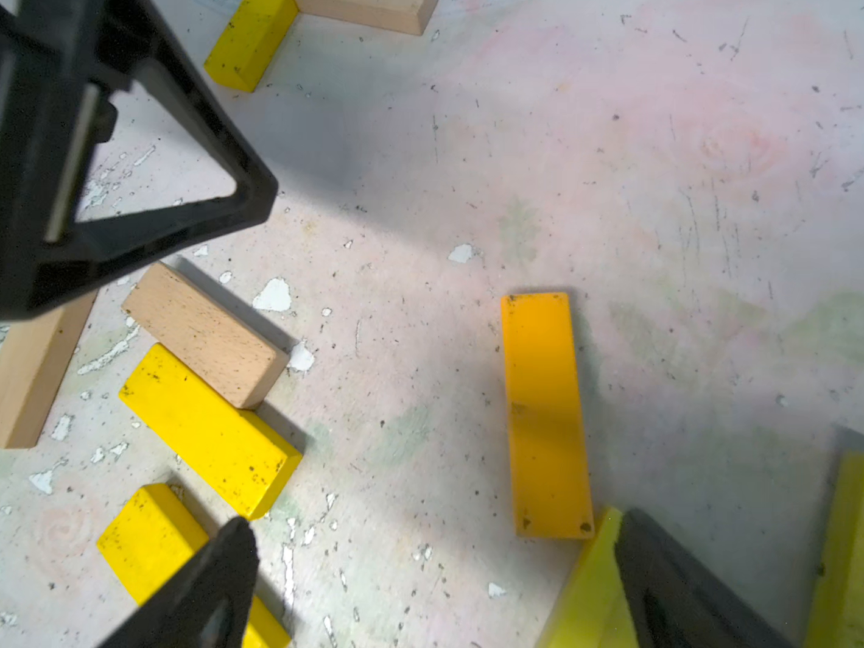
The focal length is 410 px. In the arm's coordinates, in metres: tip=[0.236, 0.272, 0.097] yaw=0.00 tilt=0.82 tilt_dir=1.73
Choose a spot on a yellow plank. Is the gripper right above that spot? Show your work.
Yellow plank: pixel (232, 448)
Where the gripper would land: (461, 494)
Offset right in the picture ≈ -0.100 m
Offset up in the picture ≈ 0.016 m
Picture right, in the arm's axes = (cos(yaw), sin(yaw)) = (cos(0.00), sin(0.00)) = (1.000, 0.000)
Picture up, in the arm's axes = (-sin(yaw), cos(yaw)) = (0.000, 1.000)
Move = offset right × picture right + offset up × picture up = -0.100 × (1.000, 0.000) + 0.016 × (0.000, 1.000) = (-0.100, 0.016) m
Goal = tip + move = (0.236, 0.272) + (-0.100, 0.016) = (0.136, 0.288) m
Length of the move = √((-0.100)² + 0.016²) = 0.101 m
Lined up (within 0.02 m)? 0.101 ≥ 0.02, so no
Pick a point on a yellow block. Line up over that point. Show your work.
Yellow block: pixel (548, 451)
Where the gripper would land: (461, 494)
Offset right in the picture ≈ 0.036 m
Offset up in the picture ≈ 0.016 m
Picture right, in the arm's axes = (cos(yaw), sin(yaw)) = (cos(0.00), sin(0.00)) = (1.000, 0.000)
Picture up, in the arm's axes = (-sin(yaw), cos(yaw)) = (0.000, 1.000)
Move = offset right × picture right + offset up × picture up = 0.036 × (1.000, 0.000) + 0.016 × (0.000, 1.000) = (0.036, 0.016) m
Goal = tip + move = (0.236, 0.272) + (0.036, 0.016) = (0.272, 0.288) m
Length of the move = √(0.036² + 0.016²) = 0.039 m
Lined up before moving (within 0.02 m)? 0.039 ≥ 0.02, so no
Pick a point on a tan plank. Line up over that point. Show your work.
Tan plank: pixel (228, 354)
Where the gripper would land: (461, 494)
Offset right in the picture ≈ -0.110 m
Offset up in the picture ≈ 0.055 m
Picture right, in the arm's axes = (cos(yaw), sin(yaw)) = (cos(0.00), sin(0.00)) = (1.000, 0.000)
Picture up, in the arm's axes = (-sin(yaw), cos(yaw)) = (0.000, 1.000)
Move = offset right × picture right + offset up × picture up = -0.110 × (1.000, 0.000) + 0.055 × (0.000, 1.000) = (-0.110, 0.055) m
Goal = tip + move = (0.236, 0.272) + (-0.110, 0.055) = (0.126, 0.327) m
Length of the move = √((-0.110)² + 0.055²) = 0.123 m
Lined up before moving (within 0.02 m)? 0.123 ≥ 0.02, so no
